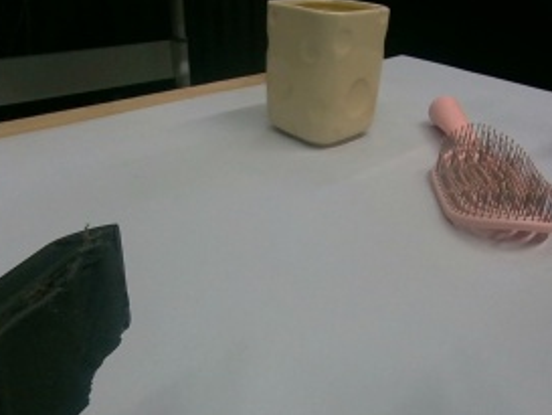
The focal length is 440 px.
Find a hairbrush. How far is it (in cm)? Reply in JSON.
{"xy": [496, 195], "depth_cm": 30.8}
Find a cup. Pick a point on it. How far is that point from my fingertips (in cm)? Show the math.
Where the fingertips would meet: pixel (338, 256), depth ≈ 11.4 cm
Cup: pixel (326, 29), depth ≈ 33.0 cm
Forward = object depth - fingertip depth = 33.0 - 11.4 = 21.6 cm
Right of the fingertips ≈ 0.9 cm
Down from the fingertips ≈ -15.6 cm
Distance = √(forward² + right² + down²) = √(21.6² + 0.9² + (-15.6)²) = 26.7 cm
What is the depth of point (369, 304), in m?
0.226
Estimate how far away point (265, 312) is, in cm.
21.7
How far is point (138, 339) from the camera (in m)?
0.199
